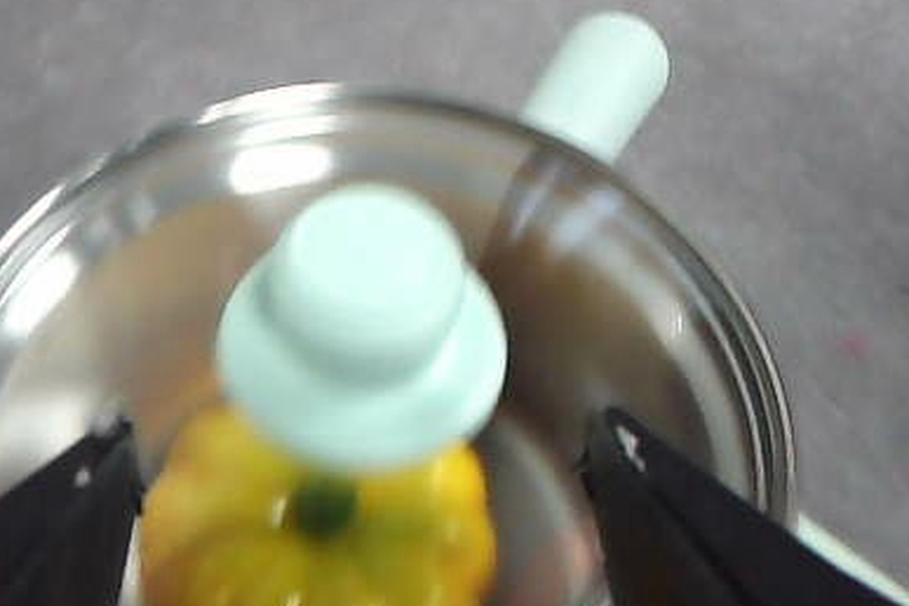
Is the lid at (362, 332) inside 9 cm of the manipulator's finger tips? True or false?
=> True.
